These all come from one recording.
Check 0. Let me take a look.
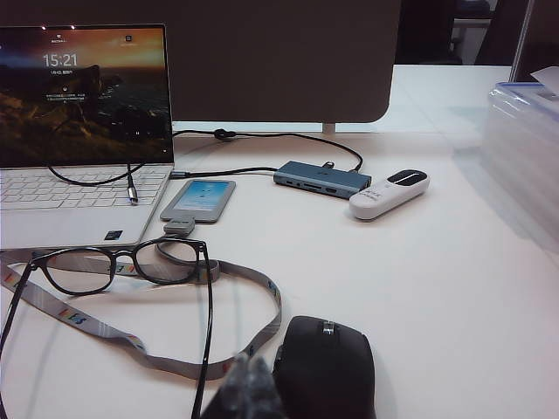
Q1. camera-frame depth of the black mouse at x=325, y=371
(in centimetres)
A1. Judging by eye, the black mouse at x=325, y=371 is 22.1 centimetres from the camera.

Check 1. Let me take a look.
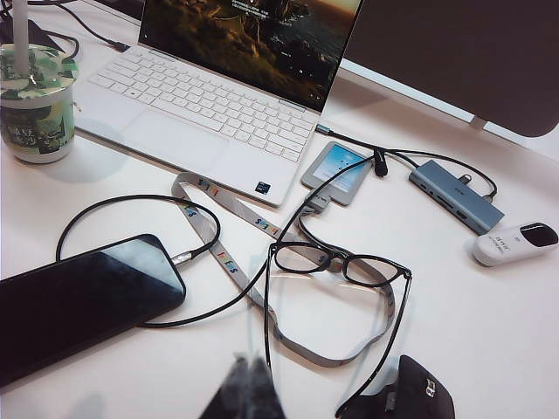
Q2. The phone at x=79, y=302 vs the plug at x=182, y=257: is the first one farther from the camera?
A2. No

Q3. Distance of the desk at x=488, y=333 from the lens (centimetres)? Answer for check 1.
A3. The desk at x=488, y=333 appears at a camera distance of 40.5 centimetres.

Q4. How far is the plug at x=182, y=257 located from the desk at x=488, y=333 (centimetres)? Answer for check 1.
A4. Straight-line distance, the plug at x=182, y=257 to the desk at x=488, y=333: 31.5 centimetres.

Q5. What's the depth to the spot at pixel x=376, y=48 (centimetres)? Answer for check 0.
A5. Seen from the camera, the spot at pixel x=376, y=48 lies at a depth of 64.2 centimetres.

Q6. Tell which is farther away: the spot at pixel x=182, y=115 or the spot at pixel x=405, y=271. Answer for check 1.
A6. Between the spot at pixel x=182, y=115 and the spot at pixel x=405, y=271, the greater distance from the camera belongs to the spot at pixel x=182, y=115.

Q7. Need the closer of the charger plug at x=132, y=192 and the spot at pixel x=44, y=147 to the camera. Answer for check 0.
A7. Depth-wise, of the charger plug at x=132, y=192 and the spot at pixel x=44, y=147, the nearer is the charger plug at x=132, y=192.

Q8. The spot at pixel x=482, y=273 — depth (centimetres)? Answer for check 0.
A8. The photo places the spot at pixel x=482, y=273 at a depth of 36.6 centimetres.

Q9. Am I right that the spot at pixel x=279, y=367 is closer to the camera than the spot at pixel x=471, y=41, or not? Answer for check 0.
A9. Yes

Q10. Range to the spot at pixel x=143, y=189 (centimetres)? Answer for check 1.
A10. In camera coordinates, the spot at pixel x=143, y=189 has a depth of 42.3 centimetres.

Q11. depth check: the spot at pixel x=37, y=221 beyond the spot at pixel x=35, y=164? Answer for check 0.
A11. No

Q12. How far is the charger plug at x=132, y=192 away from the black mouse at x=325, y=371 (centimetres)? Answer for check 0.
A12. The 3D distance between the charger plug at x=132, y=192 and the black mouse at x=325, y=371 comes to 35.7 centimetres.

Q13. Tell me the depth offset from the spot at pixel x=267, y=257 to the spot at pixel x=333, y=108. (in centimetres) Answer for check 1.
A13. The spot at pixel x=333, y=108 is farther from the camera than the spot at pixel x=267, y=257 by 25.7 centimetres.

